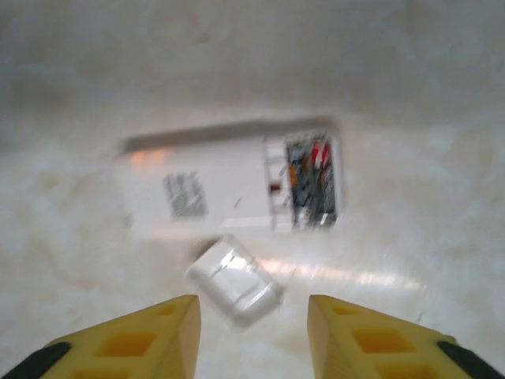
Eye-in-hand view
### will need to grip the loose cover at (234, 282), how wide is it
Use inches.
approx. 2.2 in

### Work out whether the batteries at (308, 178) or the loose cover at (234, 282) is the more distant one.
the loose cover

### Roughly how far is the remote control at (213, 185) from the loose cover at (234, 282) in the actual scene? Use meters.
approx. 0.070 m

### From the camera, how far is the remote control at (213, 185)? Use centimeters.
approx. 16.5 cm

